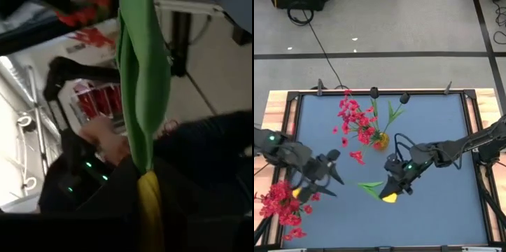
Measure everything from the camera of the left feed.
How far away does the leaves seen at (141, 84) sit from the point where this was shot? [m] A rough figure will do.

~0.11 meters

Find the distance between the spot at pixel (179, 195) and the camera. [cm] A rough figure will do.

~7 centimeters

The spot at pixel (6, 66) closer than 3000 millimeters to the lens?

Nope

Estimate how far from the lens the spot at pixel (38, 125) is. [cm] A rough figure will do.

~478 centimeters

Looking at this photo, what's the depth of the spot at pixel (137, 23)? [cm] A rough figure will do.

~11 centimeters

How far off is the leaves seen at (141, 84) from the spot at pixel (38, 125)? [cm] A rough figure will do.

~503 centimeters

